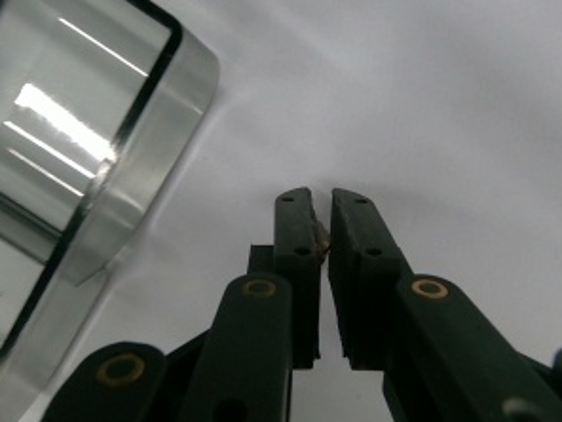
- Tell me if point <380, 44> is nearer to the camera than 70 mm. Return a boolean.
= false
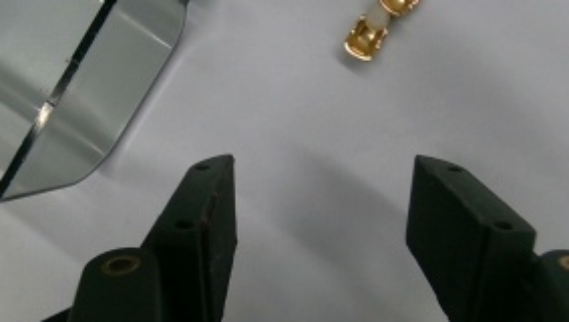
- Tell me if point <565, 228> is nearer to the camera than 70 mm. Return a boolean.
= false
